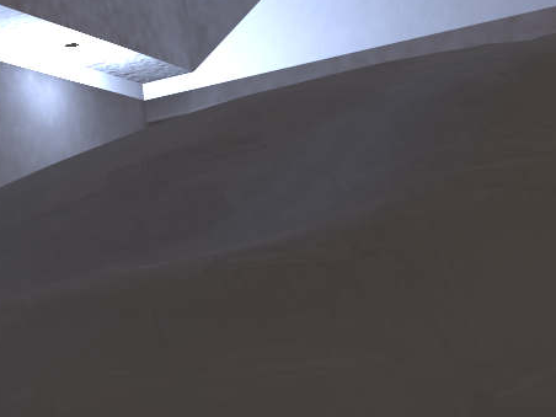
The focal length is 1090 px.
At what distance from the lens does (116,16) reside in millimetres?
3528

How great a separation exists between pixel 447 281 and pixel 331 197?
6 centimetres

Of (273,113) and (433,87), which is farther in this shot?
(273,113)

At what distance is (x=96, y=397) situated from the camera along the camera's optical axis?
24cm

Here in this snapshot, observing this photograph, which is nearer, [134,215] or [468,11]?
[134,215]

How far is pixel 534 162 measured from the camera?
1.00ft

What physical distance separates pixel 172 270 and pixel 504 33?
3395 millimetres

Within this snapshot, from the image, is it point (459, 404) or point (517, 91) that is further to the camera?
point (517, 91)

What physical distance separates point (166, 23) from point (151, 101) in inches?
13.3

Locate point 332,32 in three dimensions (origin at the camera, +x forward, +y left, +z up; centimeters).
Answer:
(377, -19, 61)

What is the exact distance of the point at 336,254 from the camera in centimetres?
27

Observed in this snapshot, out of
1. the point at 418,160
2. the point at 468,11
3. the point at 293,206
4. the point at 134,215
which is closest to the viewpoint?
the point at 418,160

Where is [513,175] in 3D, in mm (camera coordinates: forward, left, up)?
(300, -64, 9)

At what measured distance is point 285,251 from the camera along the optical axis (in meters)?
0.27

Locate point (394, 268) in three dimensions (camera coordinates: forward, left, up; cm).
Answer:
(27, -3, -1)

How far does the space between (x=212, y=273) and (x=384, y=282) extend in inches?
1.7

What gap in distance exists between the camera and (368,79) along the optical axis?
434 millimetres

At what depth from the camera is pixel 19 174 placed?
329cm

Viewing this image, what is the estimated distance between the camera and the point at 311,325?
0.26 m

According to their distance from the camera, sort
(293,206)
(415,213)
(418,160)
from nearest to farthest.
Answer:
1. (415,213)
2. (418,160)
3. (293,206)

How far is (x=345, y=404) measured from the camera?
0.24 metres

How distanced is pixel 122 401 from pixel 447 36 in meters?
3.47

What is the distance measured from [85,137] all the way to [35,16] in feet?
2.10
